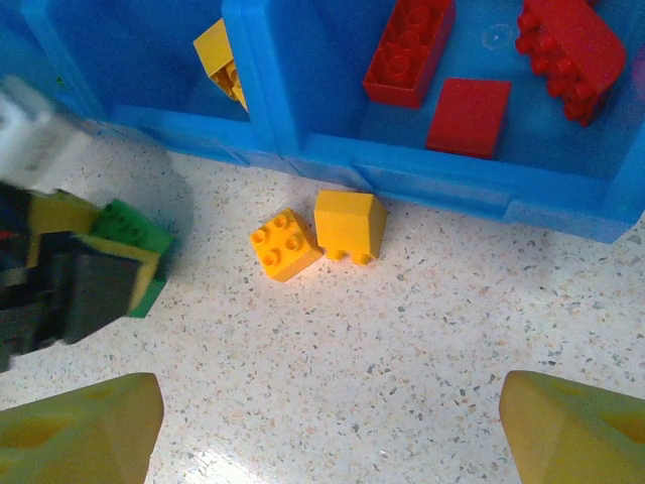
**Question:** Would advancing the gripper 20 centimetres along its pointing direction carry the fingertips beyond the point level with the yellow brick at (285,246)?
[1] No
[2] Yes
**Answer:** [2]

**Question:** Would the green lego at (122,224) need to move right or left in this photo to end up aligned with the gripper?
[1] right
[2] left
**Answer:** [1]

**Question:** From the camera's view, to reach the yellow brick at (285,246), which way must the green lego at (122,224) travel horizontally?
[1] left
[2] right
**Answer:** [2]

